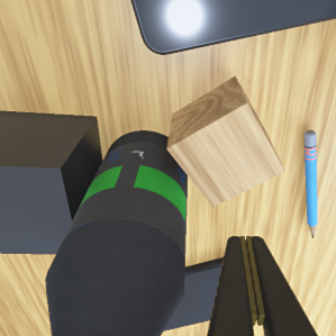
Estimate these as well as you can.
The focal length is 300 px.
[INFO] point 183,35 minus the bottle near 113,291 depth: 4.2 centimetres
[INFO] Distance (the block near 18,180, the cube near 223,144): 8.8 centimetres
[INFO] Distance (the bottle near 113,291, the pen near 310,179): 13.9 centimetres
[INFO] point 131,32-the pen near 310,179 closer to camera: point 131,32
